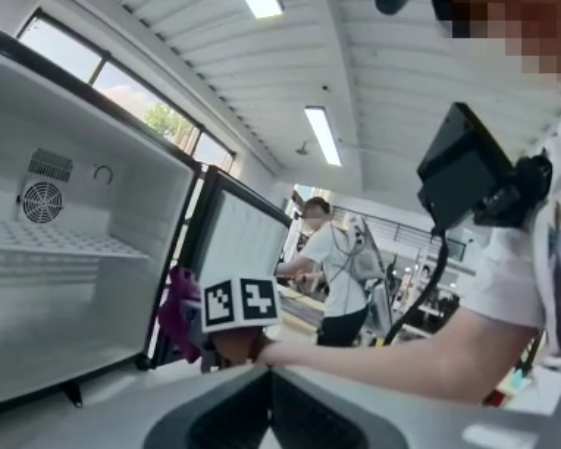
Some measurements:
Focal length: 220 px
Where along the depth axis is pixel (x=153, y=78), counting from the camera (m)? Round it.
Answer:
Somewhere near 2.21 meters.
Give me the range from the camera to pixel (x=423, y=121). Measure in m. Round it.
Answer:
That's 2.04 meters.
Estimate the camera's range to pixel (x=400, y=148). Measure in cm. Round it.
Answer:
Pixel (x=400, y=148) sits about 268 centimeters away.
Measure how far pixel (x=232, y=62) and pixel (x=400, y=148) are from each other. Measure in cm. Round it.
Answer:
About 221 centimeters.
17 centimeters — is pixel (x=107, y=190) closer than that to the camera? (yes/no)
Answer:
No.
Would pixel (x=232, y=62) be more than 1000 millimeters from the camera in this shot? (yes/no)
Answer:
Yes.
